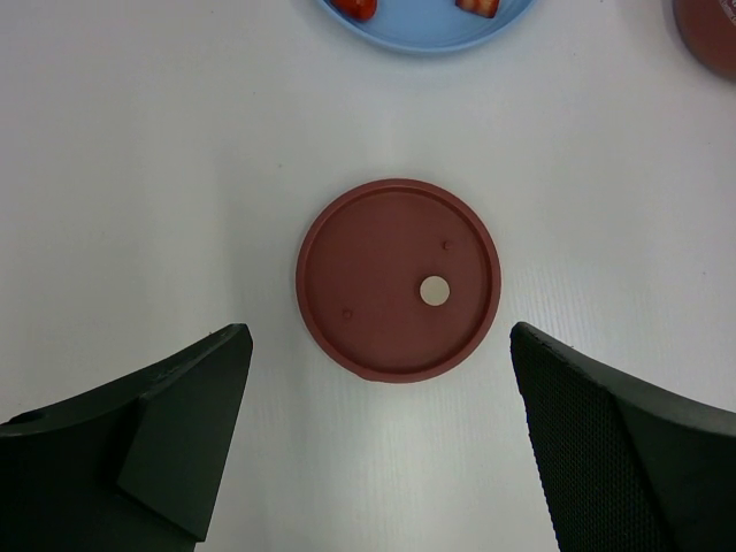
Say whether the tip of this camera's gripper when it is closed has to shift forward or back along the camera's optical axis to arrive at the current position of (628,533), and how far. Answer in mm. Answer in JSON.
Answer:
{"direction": "back", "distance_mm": 71}

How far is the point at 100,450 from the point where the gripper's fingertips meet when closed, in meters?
0.089

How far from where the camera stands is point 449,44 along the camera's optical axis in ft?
1.107

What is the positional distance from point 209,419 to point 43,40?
367 mm

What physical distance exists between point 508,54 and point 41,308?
15.54 inches

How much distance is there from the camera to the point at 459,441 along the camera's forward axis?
320mm

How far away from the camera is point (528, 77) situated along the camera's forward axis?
345mm

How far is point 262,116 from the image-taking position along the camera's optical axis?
335 mm

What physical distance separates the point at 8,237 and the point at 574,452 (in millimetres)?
385

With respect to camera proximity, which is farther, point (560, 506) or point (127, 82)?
point (127, 82)

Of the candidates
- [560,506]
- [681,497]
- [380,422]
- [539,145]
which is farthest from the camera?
[539,145]

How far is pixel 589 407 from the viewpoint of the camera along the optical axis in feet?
0.304

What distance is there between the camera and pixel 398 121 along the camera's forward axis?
338mm

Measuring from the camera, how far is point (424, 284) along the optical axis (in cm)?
31.9

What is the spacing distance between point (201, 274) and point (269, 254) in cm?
5.1

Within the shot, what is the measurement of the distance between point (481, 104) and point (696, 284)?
0.213m

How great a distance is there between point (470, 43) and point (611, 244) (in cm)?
18.3

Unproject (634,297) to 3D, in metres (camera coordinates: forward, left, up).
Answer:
(0.334, -0.195, -0.015)

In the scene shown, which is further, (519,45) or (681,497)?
(519,45)

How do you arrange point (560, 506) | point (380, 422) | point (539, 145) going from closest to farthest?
point (560, 506) < point (380, 422) < point (539, 145)

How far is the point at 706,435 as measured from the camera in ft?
0.198

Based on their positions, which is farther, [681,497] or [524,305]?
[524,305]

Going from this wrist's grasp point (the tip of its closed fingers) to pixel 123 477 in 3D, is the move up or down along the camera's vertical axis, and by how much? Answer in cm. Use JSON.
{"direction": "down", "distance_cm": 1.7}

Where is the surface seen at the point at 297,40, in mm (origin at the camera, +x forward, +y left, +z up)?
(340, 59, 180)

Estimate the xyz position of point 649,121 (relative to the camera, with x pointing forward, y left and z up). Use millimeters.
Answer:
(346, -214, 121)

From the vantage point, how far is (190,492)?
0.105 m

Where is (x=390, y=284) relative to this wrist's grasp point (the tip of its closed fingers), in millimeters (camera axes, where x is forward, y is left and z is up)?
(176, -11, 13)
